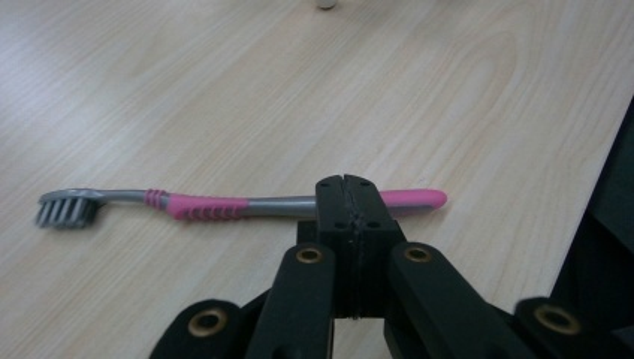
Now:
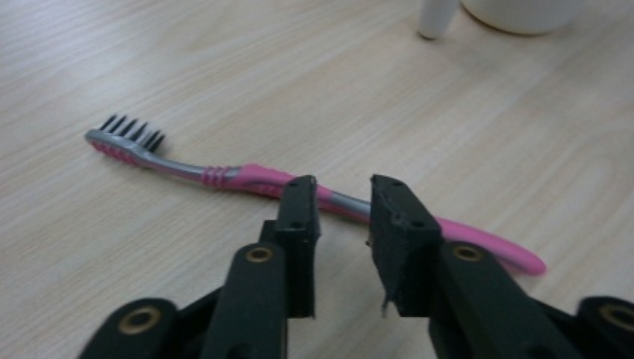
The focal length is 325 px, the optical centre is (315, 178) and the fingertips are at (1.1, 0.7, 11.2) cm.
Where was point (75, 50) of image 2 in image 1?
[38, 105]
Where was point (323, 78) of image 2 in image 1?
[245, 65]
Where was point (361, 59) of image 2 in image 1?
[273, 41]
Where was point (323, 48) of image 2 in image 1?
[241, 42]
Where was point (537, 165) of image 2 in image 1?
[431, 80]
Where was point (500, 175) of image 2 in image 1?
[400, 98]
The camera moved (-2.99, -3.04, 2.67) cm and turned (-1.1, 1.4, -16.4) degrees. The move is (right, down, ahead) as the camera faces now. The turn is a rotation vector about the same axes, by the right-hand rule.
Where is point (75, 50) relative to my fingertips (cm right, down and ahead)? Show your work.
In image 1: (38, 105)
Lens distortion: small
Corrected for the turn = (38, 105) rotated by (1.1, -1.4, 16.4) degrees = (56, 18)
Disparity in y = 18 - 50 = -32 px
Pixels from centre = 18 - 178 = -160 px
Depth = (focal length · move down - pixels from centre · move ahead) / disparity = (325 · (-3.04) - (-160) · 2.67) / (-32) = (-988 - (-427.2)) / (-32) = -560.8 / (-32) = 17.5 cm
Right of the camera ≈ -13.1 cm
Down from the camera ≈ -7.0 cm
From the fingertips = (right, down, depth) - fingertips = (-13.1, -7.0, 17.5) - (1.1, 0.7, 11.2) = (-14.2, -7.7, 6.3) cm
If I closed now, would that point be between the fingertips? no
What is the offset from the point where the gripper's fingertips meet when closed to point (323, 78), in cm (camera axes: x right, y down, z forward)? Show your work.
In image 1: (245, 65)
Lens distortion: small
Corrected for the turn = (245, 65) rotated by (1.1, -1.4, 16.4) degrees = (272, 41)
Disparity in x = 272 - 323 = -51 px
Pixels from centre = 272 - 315 = -43 px
Depth = (focal length · move right - pixels from centre · move ahead) / disparity = (325 · (-2.99) - (-43) · 2.67) / (-51) = (-971.75 - (-114.81)) / (-51) = -856.94 / (-51) = 16.8 cm
Right of the camera = (x - centre x) · depth / focal length = (323 - 315) · 16.8 / 325 = 0.4 cm
Down from the camera = (y - centre y) · depth / focal length = (78 - 178) · 16.8 / 325 = -5.2 cm
From the fingertips = (right, down, depth) - fingertips = (0.4, -5.2, 16.8) - (1.1, 0.7, 11.2) = (-0.7, -5.9, 5.6) cm
If I closed now, would that point be between the fingertips? no
